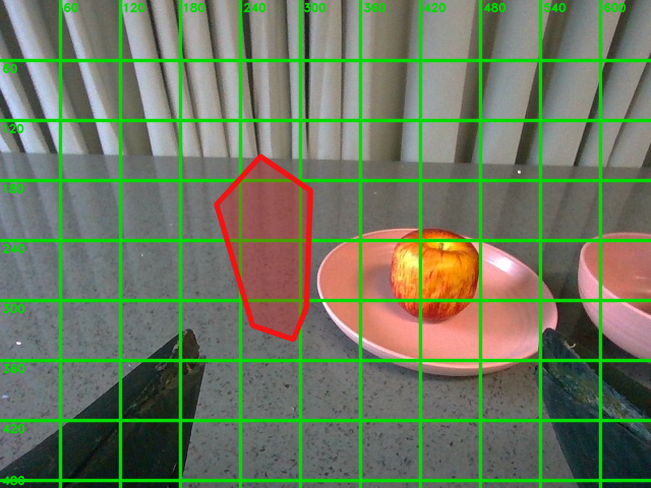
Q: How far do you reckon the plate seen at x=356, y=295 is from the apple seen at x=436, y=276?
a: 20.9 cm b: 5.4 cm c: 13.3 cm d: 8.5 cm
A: d: 8.5 cm
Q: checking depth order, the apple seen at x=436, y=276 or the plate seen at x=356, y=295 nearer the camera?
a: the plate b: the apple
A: b: the apple
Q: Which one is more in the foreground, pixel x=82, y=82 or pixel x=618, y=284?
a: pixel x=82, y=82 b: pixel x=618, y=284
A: b: pixel x=618, y=284
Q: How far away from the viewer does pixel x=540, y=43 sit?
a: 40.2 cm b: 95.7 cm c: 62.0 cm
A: c: 62.0 cm
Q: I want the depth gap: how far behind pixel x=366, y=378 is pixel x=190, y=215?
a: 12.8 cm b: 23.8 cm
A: b: 23.8 cm
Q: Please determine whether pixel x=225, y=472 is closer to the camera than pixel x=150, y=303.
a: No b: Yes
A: b: Yes
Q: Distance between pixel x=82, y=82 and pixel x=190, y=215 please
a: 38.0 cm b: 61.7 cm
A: a: 38.0 cm
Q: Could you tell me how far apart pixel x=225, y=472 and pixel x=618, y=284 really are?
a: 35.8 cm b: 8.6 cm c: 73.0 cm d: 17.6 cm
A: a: 35.8 cm
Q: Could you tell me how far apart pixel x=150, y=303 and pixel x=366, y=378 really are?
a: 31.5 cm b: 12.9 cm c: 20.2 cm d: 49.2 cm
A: c: 20.2 cm
